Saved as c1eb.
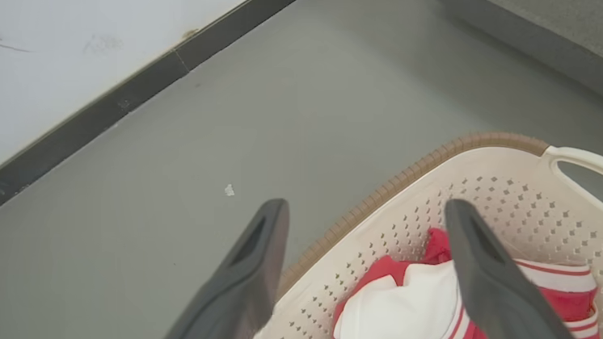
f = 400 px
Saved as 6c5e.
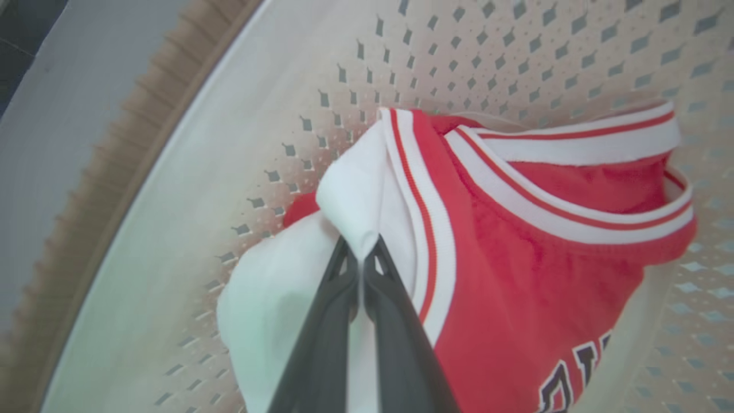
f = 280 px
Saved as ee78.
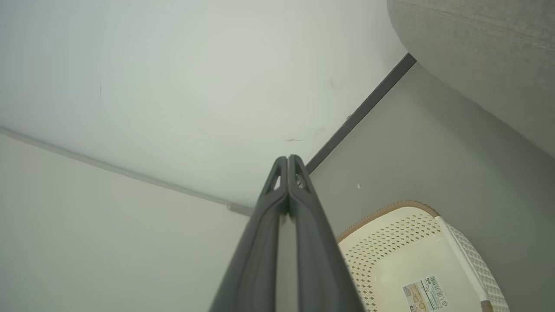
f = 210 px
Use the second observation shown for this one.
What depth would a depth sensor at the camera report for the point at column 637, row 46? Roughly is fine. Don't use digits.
ten centimetres
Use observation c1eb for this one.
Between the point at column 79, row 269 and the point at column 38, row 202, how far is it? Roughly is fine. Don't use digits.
fourteen centimetres
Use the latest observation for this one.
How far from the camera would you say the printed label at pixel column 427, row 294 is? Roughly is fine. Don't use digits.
forty centimetres
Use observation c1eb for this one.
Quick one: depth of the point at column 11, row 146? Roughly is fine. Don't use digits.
fifty-eight centimetres
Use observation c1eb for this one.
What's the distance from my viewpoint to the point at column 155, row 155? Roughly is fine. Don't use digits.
sixty-one centimetres
